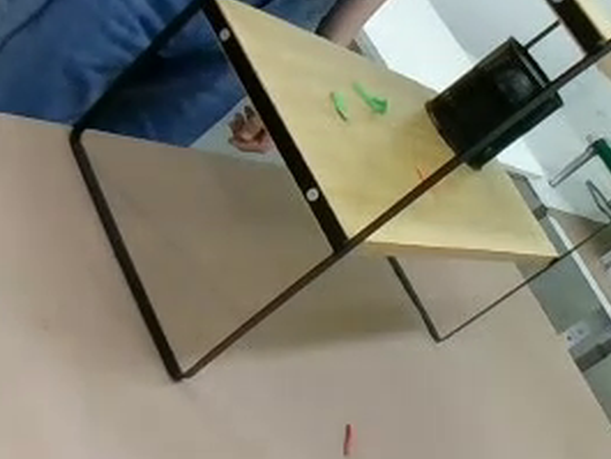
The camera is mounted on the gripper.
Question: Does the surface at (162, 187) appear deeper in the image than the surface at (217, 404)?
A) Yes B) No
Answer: A

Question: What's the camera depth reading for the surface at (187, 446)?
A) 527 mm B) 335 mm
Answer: A

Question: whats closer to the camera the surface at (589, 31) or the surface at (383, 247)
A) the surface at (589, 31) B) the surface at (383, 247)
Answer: A

